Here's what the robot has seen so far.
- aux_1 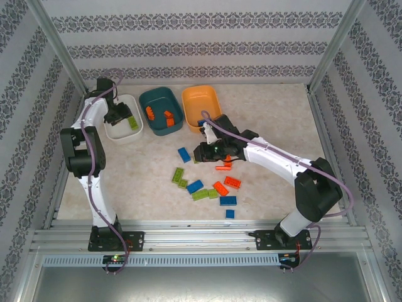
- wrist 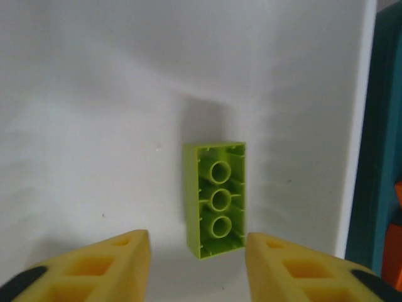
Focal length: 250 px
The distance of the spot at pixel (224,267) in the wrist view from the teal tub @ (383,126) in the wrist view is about 13.0 cm.
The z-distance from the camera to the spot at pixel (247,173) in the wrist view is 16.7 cm.
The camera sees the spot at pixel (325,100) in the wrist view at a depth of 11.7 cm.
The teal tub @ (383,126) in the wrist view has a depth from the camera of 11.3 cm.
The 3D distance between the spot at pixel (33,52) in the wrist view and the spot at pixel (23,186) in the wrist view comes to 7.1 cm.
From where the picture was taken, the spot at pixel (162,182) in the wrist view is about 15.5 cm away.
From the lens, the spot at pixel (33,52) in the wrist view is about 12.7 cm away.
